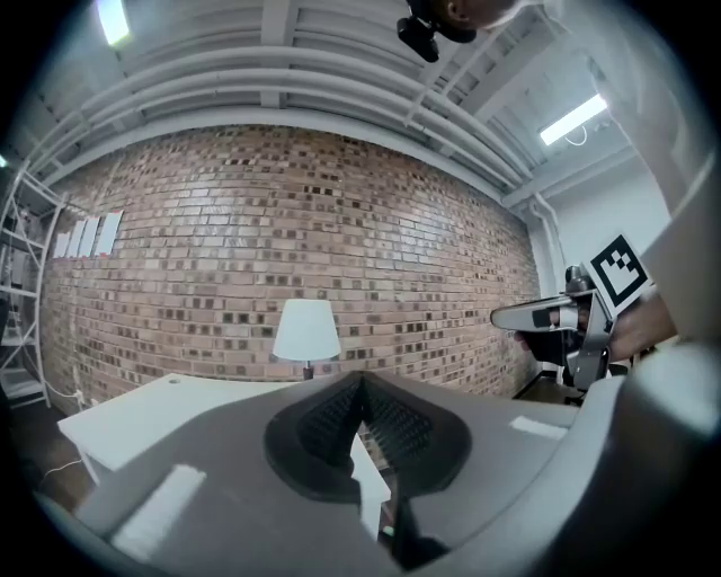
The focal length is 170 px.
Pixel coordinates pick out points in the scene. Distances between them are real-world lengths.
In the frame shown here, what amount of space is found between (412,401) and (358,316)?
2.624ft

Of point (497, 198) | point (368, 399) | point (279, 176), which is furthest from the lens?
point (497, 198)

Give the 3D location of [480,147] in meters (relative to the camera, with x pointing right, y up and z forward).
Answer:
(1.129, 1.320, 1.112)

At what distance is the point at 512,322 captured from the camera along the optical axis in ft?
0.528

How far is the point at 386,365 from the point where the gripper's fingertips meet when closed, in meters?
0.855

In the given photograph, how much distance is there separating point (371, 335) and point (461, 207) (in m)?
1.386

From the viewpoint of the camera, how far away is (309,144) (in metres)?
0.929

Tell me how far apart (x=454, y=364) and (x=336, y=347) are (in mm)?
960

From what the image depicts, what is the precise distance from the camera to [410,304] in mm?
975

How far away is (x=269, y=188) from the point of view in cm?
80.2

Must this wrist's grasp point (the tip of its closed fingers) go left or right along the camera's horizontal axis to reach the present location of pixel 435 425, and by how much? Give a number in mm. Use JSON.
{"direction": "right", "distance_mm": 20}

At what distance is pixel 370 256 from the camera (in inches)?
36.79

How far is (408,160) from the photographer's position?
1209 mm

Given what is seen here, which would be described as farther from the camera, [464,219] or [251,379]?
[464,219]

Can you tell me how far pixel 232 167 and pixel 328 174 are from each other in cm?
59.2

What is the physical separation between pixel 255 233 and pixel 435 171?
61.20 inches

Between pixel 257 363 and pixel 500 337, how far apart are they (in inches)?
73.35

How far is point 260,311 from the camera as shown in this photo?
71.1cm

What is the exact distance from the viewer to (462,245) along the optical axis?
4.057ft

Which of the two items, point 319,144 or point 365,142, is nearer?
point 319,144

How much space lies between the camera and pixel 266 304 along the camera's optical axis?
0.724 m

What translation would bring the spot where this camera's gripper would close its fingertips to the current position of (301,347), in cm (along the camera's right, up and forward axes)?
(-16.7, -11.0, 32.6)

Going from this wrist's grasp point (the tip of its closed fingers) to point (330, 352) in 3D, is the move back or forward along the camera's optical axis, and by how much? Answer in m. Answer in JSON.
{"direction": "forward", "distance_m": 0.363}

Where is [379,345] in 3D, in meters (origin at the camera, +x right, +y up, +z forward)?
(0.103, -0.306, 0.872)

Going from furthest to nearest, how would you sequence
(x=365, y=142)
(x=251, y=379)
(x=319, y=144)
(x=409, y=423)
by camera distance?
(x=365, y=142) → (x=319, y=144) → (x=251, y=379) → (x=409, y=423)

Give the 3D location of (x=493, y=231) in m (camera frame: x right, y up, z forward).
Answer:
(1.428, 0.600, 1.485)

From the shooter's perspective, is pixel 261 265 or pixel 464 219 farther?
pixel 464 219
